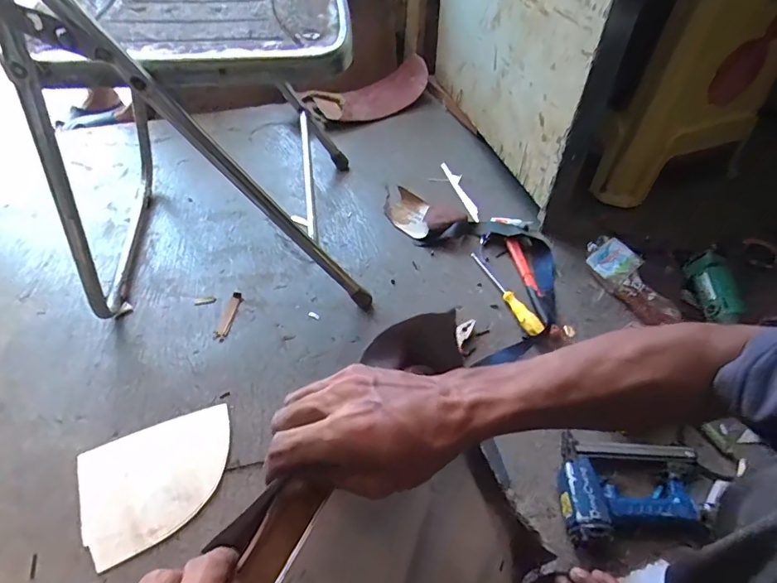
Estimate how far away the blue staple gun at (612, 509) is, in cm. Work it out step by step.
Edge pixels: (560, 509), (700, 509)
True span ≈ 18.5 cm
Span in pixels = 700 - 560 = 140 px
Focal length ≈ 460 px
Distance = focal length · true span / span in pixels = 460 · 18.5 / 140 = 60.8 cm
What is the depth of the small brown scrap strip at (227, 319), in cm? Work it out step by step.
Edge pixels: (240, 292), (218, 340)
True span ≈ 9.0 cm
Span in pixels = √((240 - 218)² + (340 - 292)²) = 53 px
Distance = focal length · true span / span in pixels = 460 · 9.0 / 53 = 78.1 cm
